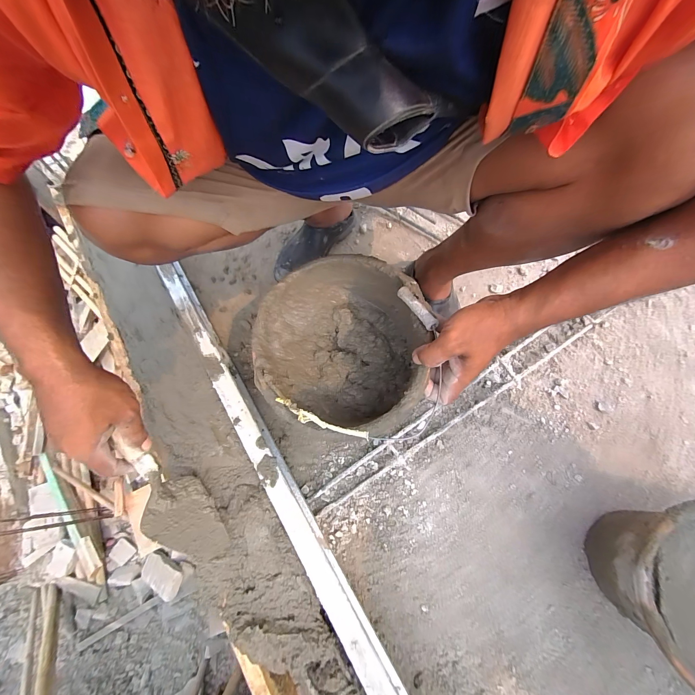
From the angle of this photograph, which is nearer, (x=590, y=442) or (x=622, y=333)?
(x=590, y=442)

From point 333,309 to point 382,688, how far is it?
0.517 meters

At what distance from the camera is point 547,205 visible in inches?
10.93

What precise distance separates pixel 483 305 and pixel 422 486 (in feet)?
1.199

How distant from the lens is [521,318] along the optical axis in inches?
11.68

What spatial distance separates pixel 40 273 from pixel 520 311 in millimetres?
497

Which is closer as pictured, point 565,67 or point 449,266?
point 565,67

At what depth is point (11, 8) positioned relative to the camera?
0.153 metres

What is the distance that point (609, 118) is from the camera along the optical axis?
0.212m

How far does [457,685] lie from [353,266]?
26.00 inches

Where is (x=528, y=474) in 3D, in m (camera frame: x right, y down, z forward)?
(0.340, 0.239, 0.547)

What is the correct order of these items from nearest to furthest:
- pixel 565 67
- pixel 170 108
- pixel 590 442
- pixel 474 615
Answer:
pixel 565 67
pixel 170 108
pixel 474 615
pixel 590 442

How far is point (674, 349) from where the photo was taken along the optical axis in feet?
2.137

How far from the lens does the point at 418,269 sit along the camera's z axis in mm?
629

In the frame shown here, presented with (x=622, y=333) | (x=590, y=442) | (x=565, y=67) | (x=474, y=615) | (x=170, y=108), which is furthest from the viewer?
(x=622, y=333)

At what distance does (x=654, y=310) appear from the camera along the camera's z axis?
2.230ft

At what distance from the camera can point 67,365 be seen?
29.5cm

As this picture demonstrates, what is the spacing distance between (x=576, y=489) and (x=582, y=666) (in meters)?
0.255

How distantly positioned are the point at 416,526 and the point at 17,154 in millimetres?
698

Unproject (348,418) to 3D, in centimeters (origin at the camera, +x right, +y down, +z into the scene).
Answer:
(0.1, 11.8, 48.5)

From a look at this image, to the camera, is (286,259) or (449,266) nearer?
(449,266)

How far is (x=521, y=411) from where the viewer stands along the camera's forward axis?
0.585 meters

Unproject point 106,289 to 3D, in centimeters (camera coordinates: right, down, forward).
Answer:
(-49.4, -12.0, 59.9)
